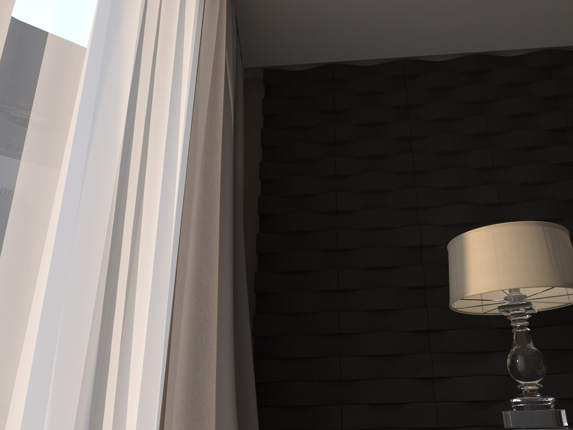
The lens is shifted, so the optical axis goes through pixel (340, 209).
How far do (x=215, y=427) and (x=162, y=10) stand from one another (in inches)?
47.0

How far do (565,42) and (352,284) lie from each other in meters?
1.76

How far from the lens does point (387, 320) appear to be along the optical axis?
225 cm

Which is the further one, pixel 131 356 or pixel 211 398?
pixel 211 398

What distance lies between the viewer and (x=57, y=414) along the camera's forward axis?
668 millimetres

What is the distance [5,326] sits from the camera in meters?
0.52

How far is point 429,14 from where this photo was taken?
8.11 ft

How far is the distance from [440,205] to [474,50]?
3.09ft

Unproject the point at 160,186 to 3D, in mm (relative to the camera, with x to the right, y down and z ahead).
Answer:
(-429, -57, 1172)

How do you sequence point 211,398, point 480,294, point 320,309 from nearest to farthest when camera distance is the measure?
1. point 211,398
2. point 480,294
3. point 320,309

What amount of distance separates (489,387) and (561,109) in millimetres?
1494

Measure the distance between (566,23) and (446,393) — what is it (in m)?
1.95

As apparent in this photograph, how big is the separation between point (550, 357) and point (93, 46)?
207 cm

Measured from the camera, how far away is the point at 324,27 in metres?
2.53

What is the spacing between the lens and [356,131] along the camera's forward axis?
2.63 m

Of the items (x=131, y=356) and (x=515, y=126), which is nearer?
(x=131, y=356)

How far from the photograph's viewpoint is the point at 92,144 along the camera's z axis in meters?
0.79

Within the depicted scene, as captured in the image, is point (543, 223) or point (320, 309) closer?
point (543, 223)

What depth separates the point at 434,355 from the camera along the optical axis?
2144mm

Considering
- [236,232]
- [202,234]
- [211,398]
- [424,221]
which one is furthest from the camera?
[424,221]

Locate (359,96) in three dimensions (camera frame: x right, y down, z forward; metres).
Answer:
(0.10, -0.63, 2.72)

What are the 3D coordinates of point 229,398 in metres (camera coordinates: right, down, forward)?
(-0.34, 0.58, 1.50)

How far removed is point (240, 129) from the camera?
2346 mm
